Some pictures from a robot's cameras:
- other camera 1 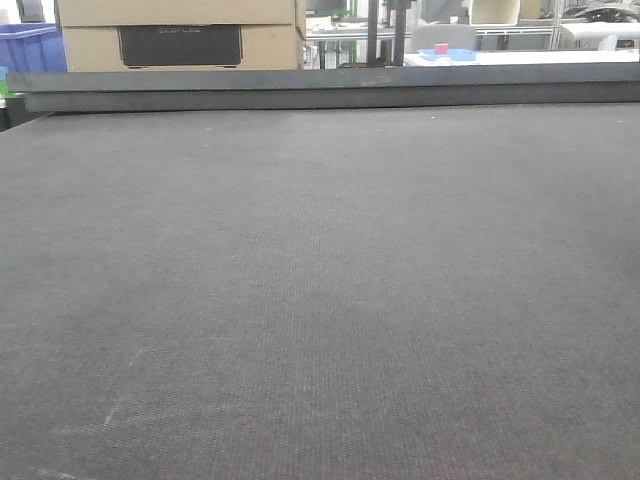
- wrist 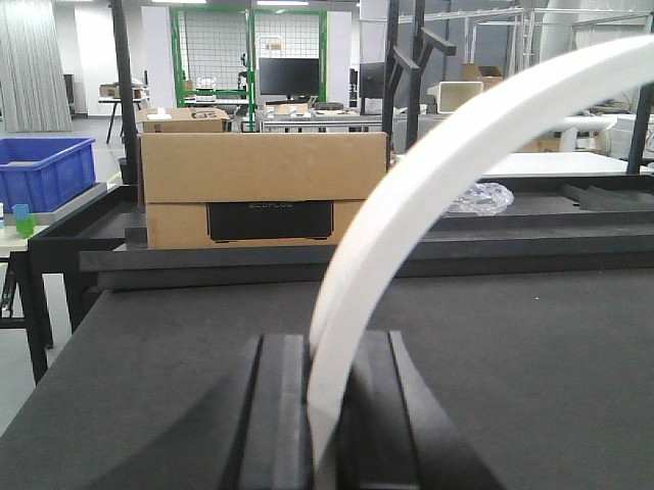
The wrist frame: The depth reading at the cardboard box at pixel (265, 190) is 98cm.
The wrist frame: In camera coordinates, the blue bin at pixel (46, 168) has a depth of 142cm.
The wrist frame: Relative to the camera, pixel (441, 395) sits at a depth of 62cm.
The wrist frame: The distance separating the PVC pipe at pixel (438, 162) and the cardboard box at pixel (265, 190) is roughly 91cm.
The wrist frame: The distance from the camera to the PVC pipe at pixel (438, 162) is 8cm.
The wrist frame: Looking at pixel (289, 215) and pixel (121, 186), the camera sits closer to pixel (289, 215).
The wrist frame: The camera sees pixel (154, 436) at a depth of 59cm.
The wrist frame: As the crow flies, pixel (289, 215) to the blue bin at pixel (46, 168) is 83cm.
